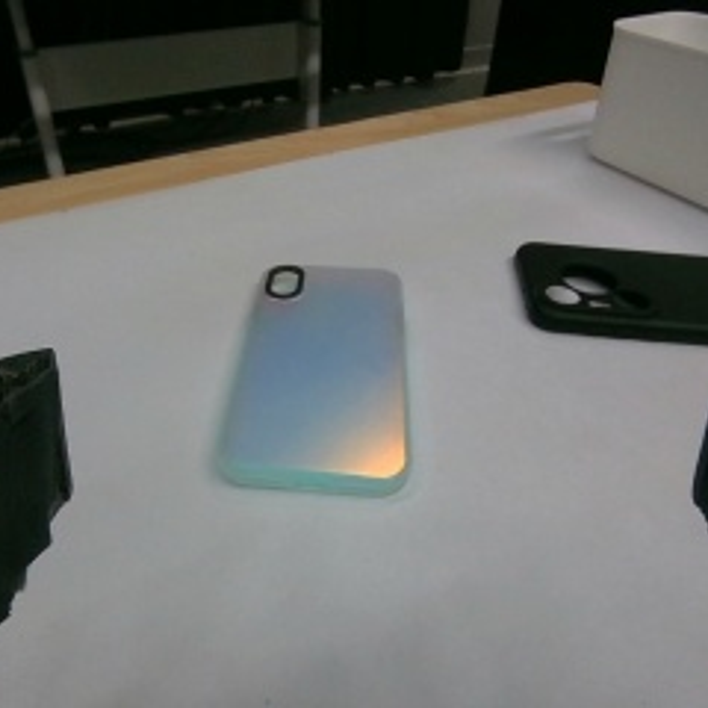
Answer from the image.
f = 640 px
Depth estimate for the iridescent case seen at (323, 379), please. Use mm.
Somewhere near 278 millimetres.
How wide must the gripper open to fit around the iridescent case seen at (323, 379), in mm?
74 millimetres or so.
